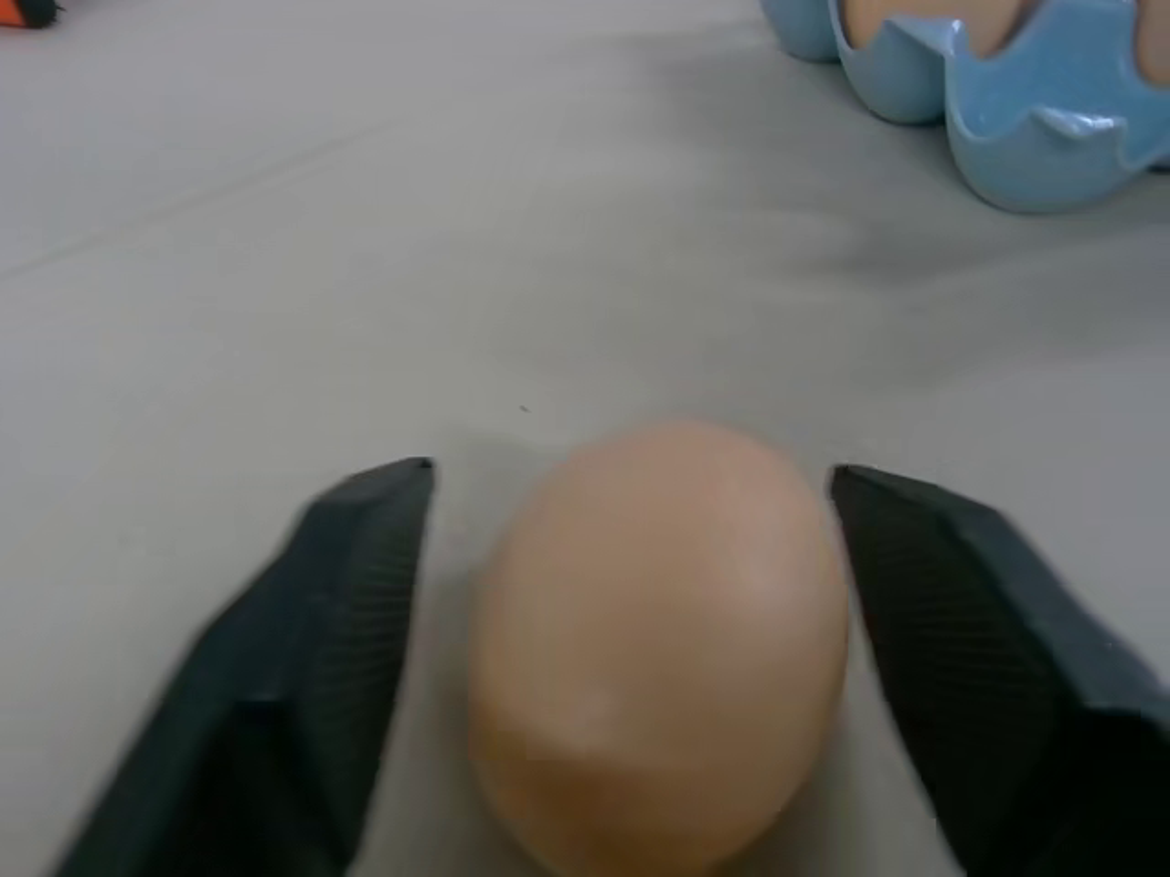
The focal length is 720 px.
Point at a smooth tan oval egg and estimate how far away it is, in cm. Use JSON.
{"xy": [660, 640], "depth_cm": 7.2}
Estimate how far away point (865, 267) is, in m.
0.157
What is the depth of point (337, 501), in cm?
8.1
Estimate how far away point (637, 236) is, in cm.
16.8
